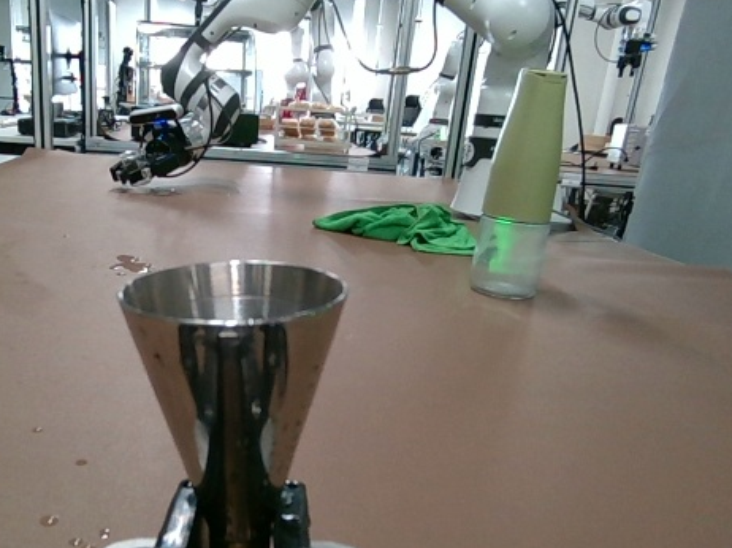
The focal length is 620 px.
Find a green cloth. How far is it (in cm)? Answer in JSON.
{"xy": [423, 227], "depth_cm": 89.8}
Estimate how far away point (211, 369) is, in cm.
11.3
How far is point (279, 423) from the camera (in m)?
0.123
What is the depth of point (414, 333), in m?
0.534
